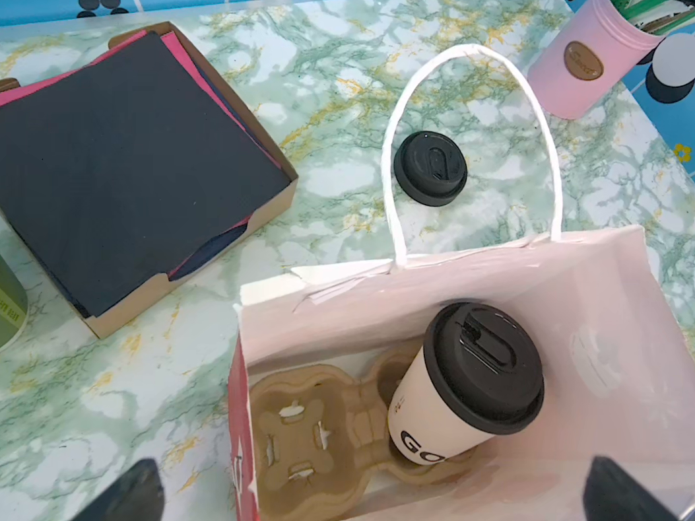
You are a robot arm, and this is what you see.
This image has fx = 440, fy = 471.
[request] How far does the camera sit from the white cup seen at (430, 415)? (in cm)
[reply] Maybe 27.6cm.
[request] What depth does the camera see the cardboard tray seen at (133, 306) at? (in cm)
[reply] Somewhere near 33.9cm.
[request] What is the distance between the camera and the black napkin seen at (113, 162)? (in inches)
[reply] Estimated at 14.3in.
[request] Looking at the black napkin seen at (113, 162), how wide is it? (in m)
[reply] I'd put it at 0.181m.
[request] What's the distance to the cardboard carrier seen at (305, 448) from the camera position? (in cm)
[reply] Depth: 32.5cm.
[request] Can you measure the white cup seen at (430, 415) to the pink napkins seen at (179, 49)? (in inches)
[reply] I get 14.3in.
